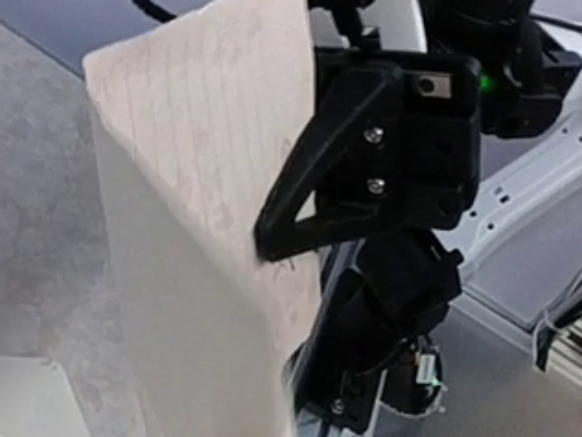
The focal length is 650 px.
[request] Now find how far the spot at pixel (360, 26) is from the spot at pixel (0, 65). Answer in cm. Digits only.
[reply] 54
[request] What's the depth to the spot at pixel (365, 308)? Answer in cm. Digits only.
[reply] 57
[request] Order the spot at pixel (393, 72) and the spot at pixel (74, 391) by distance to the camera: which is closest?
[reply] spot at pixel (393, 72)
